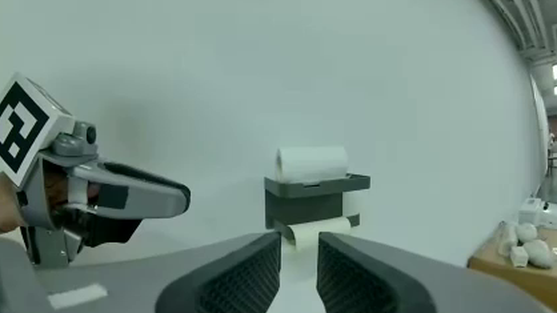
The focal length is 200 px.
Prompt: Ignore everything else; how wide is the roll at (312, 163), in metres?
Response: 0.055 metres, roughly.

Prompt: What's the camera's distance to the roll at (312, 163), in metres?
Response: It's 0.299 metres away.

